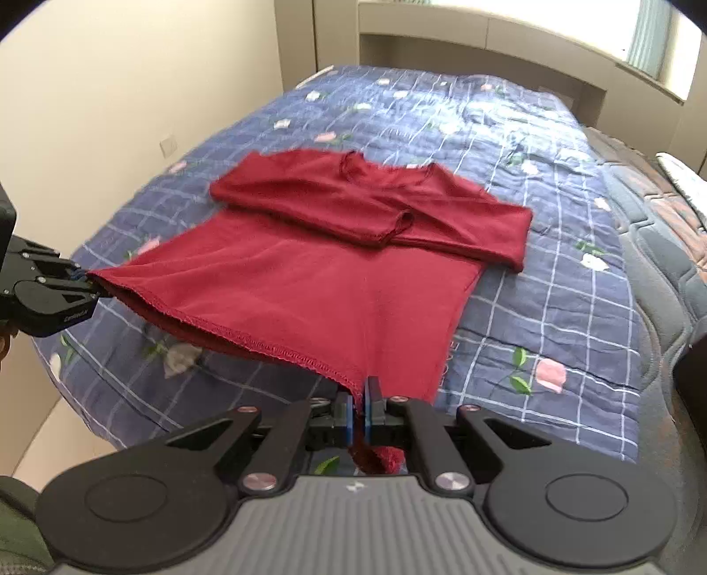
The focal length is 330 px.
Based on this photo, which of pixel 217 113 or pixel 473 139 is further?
pixel 217 113

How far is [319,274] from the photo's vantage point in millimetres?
374

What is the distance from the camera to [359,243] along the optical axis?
1.417 feet

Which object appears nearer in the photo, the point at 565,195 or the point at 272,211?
the point at 272,211

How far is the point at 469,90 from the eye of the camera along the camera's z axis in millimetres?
948

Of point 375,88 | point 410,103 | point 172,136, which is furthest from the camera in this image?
point 172,136

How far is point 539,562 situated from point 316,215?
47.5cm

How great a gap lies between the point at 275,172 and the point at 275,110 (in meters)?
0.427

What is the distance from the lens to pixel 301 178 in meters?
0.508

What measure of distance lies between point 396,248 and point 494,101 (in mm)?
848

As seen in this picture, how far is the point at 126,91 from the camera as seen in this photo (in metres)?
0.898

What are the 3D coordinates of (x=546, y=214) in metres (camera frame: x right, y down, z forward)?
(0.330, -0.164, 0.491)

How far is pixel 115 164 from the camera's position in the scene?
3.386 feet

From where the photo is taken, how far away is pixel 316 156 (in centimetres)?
60.1

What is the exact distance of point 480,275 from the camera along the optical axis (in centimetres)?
39.9

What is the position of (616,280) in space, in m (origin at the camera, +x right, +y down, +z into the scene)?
(0.408, -0.043, 0.399)

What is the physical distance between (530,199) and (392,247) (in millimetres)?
307

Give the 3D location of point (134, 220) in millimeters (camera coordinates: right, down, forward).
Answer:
(-440, -172, 521)

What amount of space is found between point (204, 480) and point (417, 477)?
43 millimetres

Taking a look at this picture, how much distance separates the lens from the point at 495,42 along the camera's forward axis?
1.160 m

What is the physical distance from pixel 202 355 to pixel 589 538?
389mm

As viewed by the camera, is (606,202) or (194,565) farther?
(606,202)

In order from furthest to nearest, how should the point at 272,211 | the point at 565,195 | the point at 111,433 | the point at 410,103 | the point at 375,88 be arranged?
1. the point at 375,88
2. the point at 410,103
3. the point at 565,195
4. the point at 272,211
5. the point at 111,433
